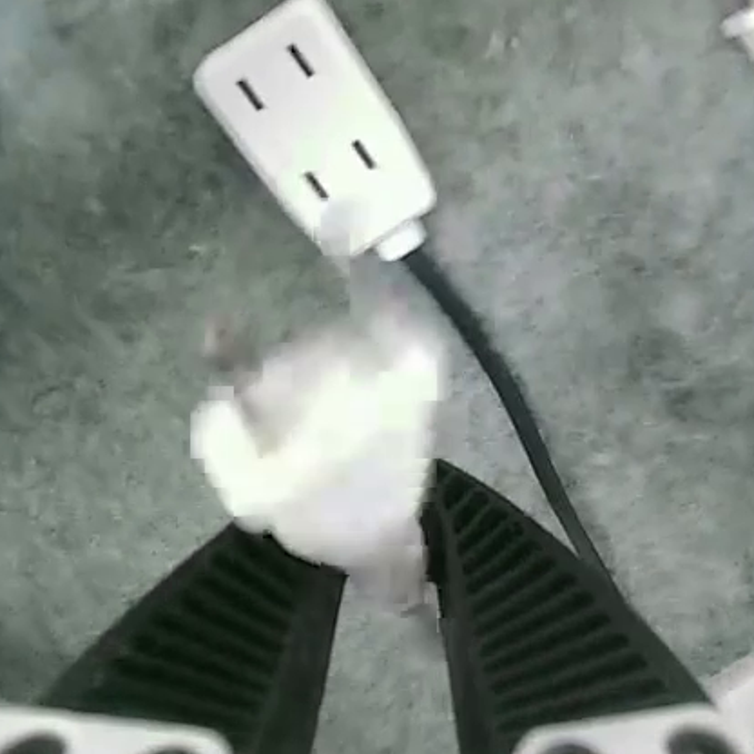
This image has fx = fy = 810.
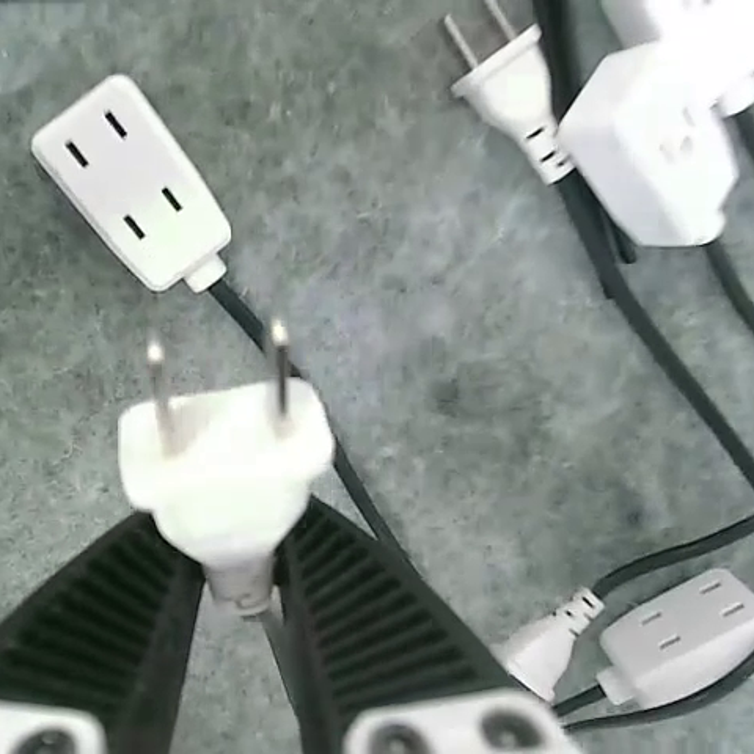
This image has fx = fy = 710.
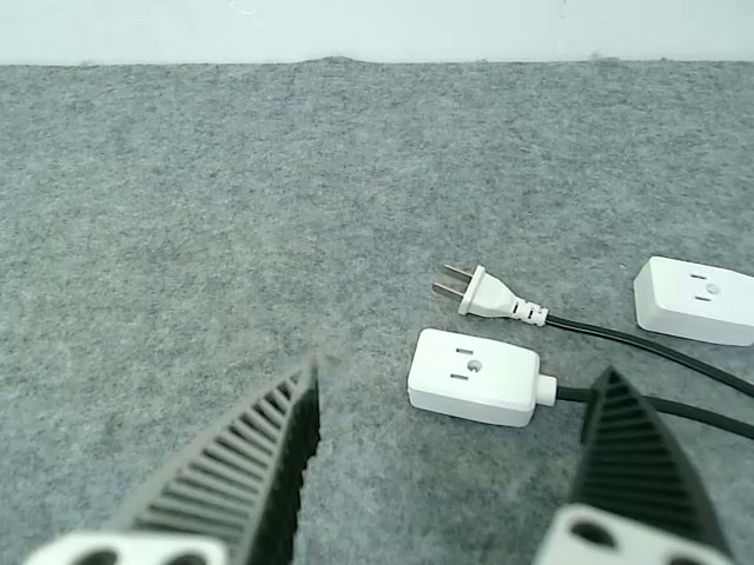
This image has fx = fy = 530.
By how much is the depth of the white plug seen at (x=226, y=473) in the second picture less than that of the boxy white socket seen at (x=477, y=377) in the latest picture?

0.109 meters

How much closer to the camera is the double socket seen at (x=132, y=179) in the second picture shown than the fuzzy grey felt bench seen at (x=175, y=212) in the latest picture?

0.134 meters

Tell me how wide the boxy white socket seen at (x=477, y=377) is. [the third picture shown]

Roughly 0.034 meters

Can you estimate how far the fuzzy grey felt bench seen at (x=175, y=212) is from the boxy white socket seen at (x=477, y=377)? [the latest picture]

Roughly 0.198 meters

